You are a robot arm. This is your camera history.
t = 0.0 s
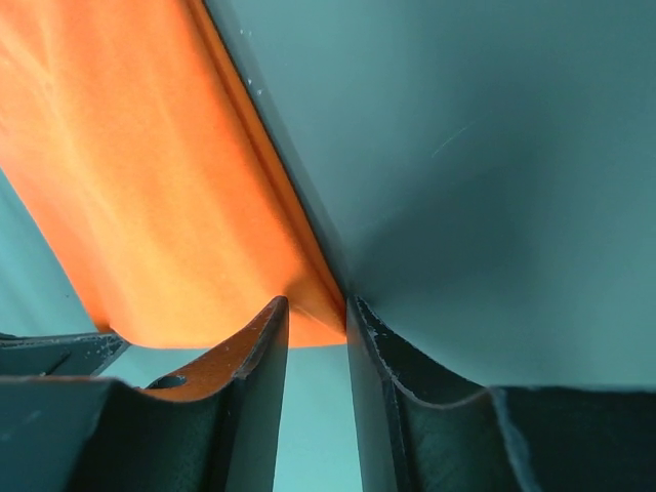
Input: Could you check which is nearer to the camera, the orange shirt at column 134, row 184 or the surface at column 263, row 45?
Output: The surface at column 263, row 45.
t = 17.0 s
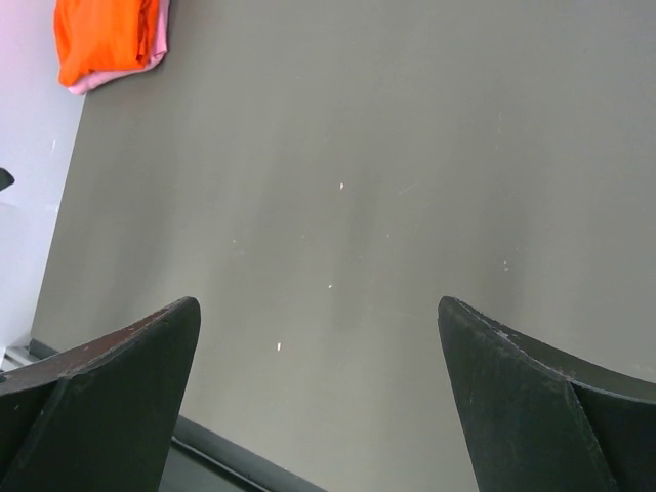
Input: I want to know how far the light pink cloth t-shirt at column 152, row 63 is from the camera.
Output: ~62 cm.
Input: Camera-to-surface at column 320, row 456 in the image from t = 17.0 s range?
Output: ~39 cm.
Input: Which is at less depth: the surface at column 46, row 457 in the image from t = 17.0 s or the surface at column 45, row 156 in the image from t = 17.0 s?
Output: The surface at column 46, row 457 in the image from t = 17.0 s.
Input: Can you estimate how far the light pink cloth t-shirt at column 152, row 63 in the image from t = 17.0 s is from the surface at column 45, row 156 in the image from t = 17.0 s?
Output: ~32 cm.
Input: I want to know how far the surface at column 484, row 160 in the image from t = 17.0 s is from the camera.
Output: ~36 cm.
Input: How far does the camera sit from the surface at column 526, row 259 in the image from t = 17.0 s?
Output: ~33 cm.
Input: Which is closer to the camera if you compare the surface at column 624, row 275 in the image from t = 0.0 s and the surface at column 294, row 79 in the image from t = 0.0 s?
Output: The surface at column 624, row 275 in the image from t = 0.0 s.
